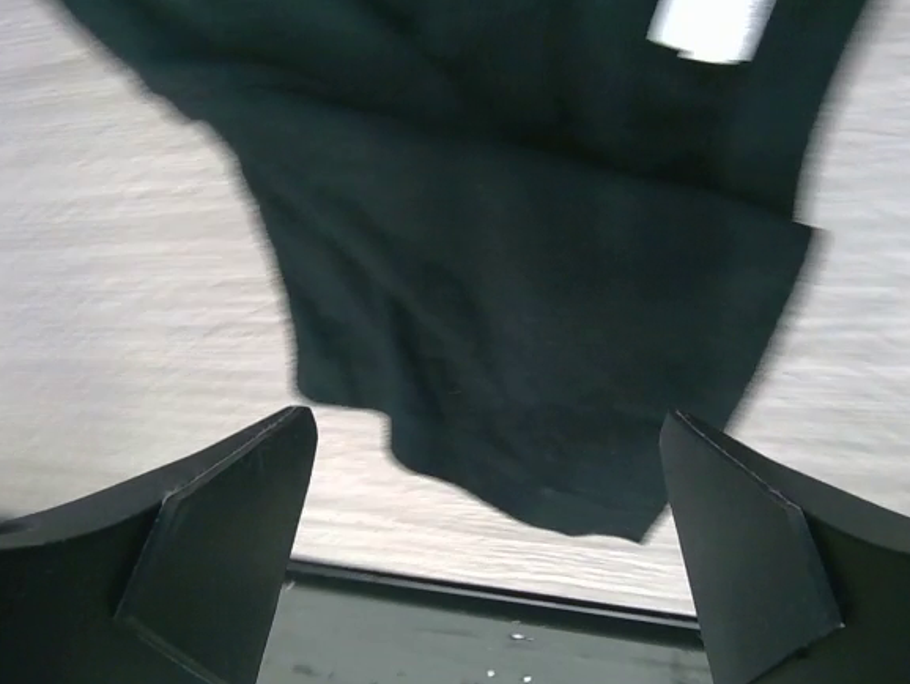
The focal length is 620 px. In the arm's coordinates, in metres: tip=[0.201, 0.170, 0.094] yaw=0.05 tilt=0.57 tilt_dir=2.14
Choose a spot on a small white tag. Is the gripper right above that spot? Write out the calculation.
Small white tag: pixel (710, 13)
Spot straight below the gripper: (553, 322)
Error right in the picture ≈ 0.041 m
Error up in the picture ≈ 0.096 m
Picture right, in the arm's axes = (cos(yaw), sin(yaw)) = (cos(0.05), sin(0.05)) = (0.999, 0.050)
Picture up, in the arm's axes = (-sin(yaw), cos(yaw)) = (-0.050, 0.999)
Move = error right × picture right + error up × picture up = 0.041 × (0.999, 0.050) + 0.096 × (-0.050, 0.999) = (0.036, 0.098) m
Goal = tip + move = (0.201, 0.170) + (0.036, 0.098) = (0.237, 0.268) m
Distance to move = √(0.036² + 0.098²) = 0.104 m
Lined up (within 0.02 m)? 0.104 ≥ 0.02, so no
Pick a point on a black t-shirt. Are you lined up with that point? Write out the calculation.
Black t-shirt: pixel (525, 271)
Spot straight below the gripper: (553, 322)
Error right in the picture ≈ -0.010 m
Error up in the picture ≈ 0.018 m
Picture right, in the arm's axes = (cos(yaw), sin(yaw)) = (cos(0.05), sin(0.05)) = (0.999, 0.050)
Picture up, in the arm's axes = (-sin(yaw), cos(yaw)) = (-0.050, 0.999)
Move = error right × picture right + error up × picture up = -0.010 × (0.999, 0.050) + 0.018 × (-0.050, 0.999) = (-0.011, 0.017) m
Goal = tip + move = (0.201, 0.170) + (-0.011, 0.017) = (0.190, 0.187) m
Distance to move = √((-0.011)² + 0.017²) = 0.02025 m
Lined up (within 0.02 m)? 0.02025 ≥ 0.02, so no
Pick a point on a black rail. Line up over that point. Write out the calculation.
Black rail: pixel (493, 665)
Spot straight below the gripper: (553, 322)
Error right in the picture ≈ -0.023 m
Error up in the picture ≈ -0.182 m
Picture right, in the arm's axes = (cos(yaw), sin(yaw)) = (cos(0.05), sin(0.05)) = (0.999, 0.050)
Picture up, in the arm's axes = (-sin(yaw), cos(yaw)) = (-0.050, 0.999)
Move = error right × picture right + error up × picture up = -0.023 × (0.999, 0.050) + (-0.182) × (-0.050, 0.999) = (-0.014, -0.183) m
Goal = tip + move = (0.201, 0.170) + (-0.014, -0.183) = (0.187, -0.013) m
Distance to move = √((-0.014)² + (-0.183)²) = 0.184 m
Lined up already (within 0.02 m)? 0.184 ≥ 0.02, so no
